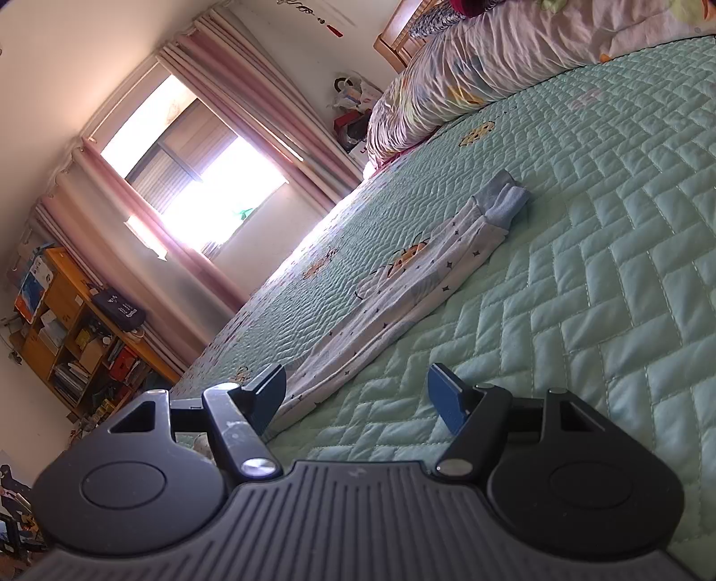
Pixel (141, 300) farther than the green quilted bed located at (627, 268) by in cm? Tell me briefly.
204.7 centimetres, approximately.

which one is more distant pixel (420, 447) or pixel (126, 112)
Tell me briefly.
My answer is pixel (126, 112).

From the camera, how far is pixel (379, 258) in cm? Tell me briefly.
Depth: 38.7 centimetres.

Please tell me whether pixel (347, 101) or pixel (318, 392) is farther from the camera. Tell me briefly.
Pixel (347, 101) is more distant.

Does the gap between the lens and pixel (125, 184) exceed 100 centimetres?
Yes.

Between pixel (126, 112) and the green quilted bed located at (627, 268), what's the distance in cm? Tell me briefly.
That's roughly 316.1 centimetres.

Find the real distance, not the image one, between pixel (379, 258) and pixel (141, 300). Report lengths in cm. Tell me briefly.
Roughly 242.9 centimetres in a straight line.

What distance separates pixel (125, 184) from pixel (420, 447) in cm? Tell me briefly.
Around 279.2 centimetres, point to point.

